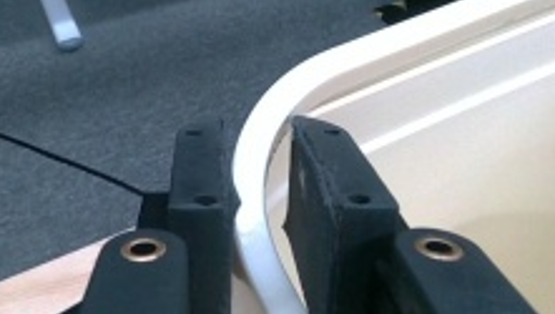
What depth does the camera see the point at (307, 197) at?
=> 0.3 ft
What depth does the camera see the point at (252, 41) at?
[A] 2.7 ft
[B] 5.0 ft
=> B
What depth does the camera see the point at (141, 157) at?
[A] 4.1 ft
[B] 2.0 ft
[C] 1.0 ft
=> A
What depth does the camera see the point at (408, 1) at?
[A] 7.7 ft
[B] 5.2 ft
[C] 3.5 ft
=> B
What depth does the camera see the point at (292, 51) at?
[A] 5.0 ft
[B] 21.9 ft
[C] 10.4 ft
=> A
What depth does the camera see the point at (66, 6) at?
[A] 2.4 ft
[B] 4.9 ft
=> B
